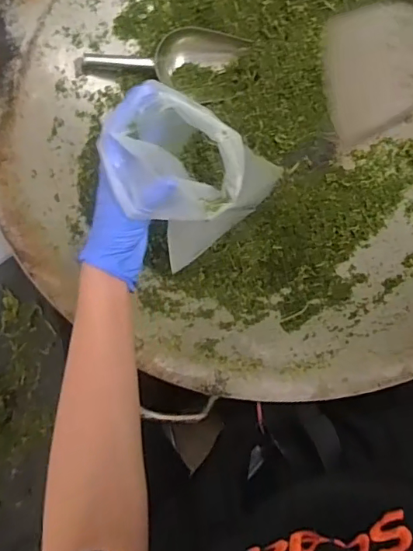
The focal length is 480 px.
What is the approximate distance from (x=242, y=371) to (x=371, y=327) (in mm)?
170

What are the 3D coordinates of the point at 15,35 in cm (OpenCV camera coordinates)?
(-26.7, -34.8, 65.1)

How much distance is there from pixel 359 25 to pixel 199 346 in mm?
406

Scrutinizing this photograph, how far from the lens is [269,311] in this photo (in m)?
0.659

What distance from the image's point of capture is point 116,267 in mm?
432

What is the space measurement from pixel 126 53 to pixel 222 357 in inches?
20.11

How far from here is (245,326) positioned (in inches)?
25.33

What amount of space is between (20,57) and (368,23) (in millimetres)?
504

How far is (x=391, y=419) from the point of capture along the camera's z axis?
1.638ft

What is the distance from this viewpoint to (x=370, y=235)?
0.689 meters

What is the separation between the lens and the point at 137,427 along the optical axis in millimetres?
428

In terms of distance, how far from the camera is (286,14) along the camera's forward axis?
2.379 feet

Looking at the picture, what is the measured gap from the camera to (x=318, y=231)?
0.701 m

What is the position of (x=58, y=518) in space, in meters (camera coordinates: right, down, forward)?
(-0.096, 0.157, 0.388)

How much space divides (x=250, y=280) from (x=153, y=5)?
1.593 ft

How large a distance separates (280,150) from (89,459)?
555 millimetres

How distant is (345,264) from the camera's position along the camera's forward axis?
26.96 inches

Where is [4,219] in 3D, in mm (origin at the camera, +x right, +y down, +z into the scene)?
(-239, -79, 606)
